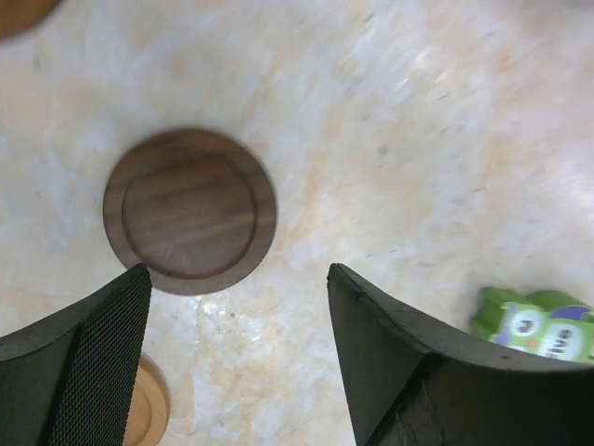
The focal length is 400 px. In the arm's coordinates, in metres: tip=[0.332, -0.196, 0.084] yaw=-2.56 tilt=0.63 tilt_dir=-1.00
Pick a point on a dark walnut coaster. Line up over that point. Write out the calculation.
Dark walnut coaster: pixel (190, 210)
Going straight down, the gripper lands at: (237, 230)
Error right in the picture ≈ -0.024 m
Error up in the picture ≈ 0.011 m
Picture right, in the arm's axes = (cos(yaw), sin(yaw)) = (cos(-2.56), sin(-2.56)) = (-0.836, -0.549)
Picture up, in the arm's axes = (-sin(yaw), cos(yaw)) = (0.549, -0.836)
Move = error right * picture right + error up * picture up = -0.024 * (-0.836, -0.549) + 0.011 * (0.549, -0.836) = (0.026, 0.004) m
Target = tip + move = (0.332, -0.196) + (0.026, 0.004) = (0.358, -0.192) m
Length of the move = sqrt(0.026^2 + 0.004^2) = 0.026 m
Already lined up (within 0.02 m)? 0.026 >= 0.02, so no
